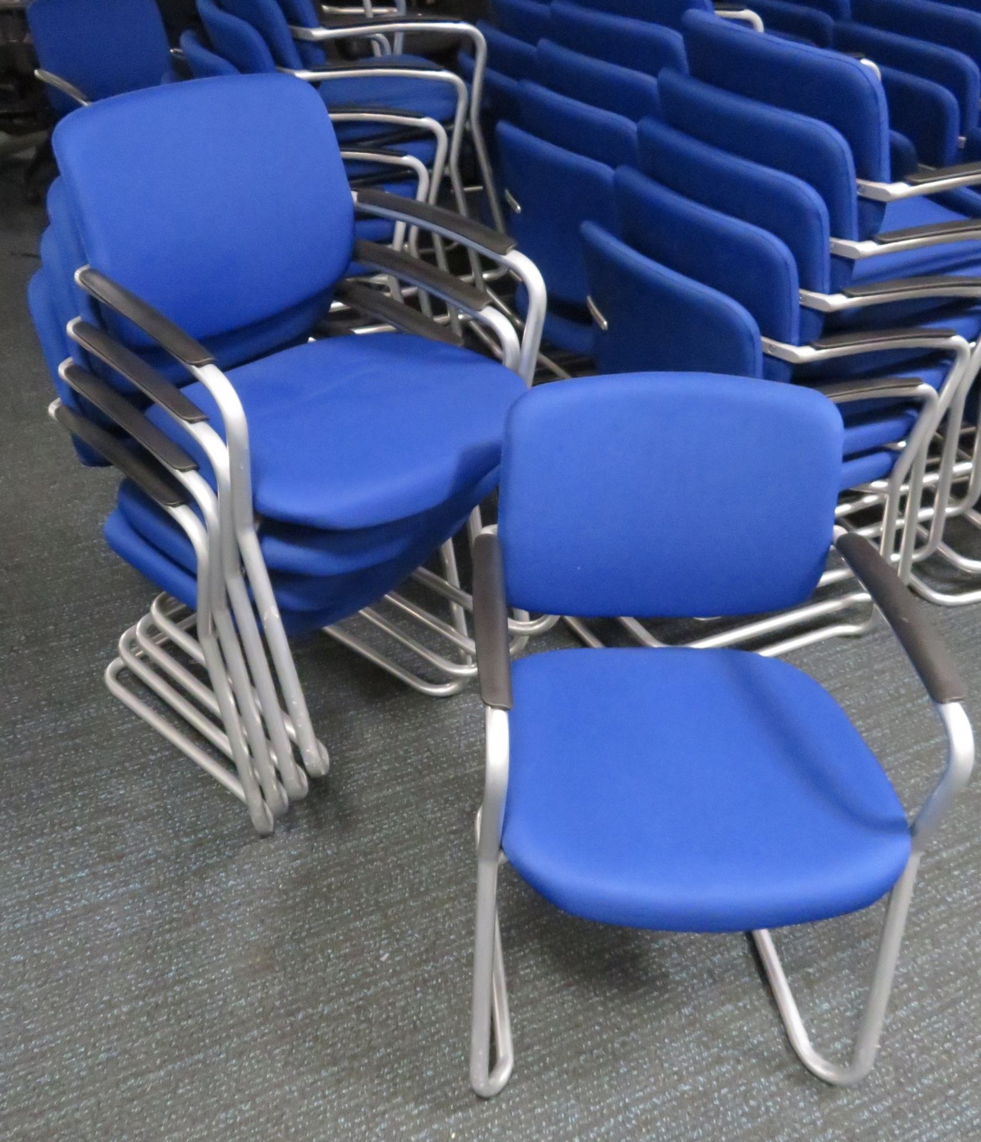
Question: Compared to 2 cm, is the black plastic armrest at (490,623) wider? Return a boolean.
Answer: True

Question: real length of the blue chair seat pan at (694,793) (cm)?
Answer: 47 cm

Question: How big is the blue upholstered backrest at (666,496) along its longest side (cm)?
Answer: 41 cm

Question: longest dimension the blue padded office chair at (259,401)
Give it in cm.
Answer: 102 cm

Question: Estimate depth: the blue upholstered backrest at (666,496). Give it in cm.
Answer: 200 cm

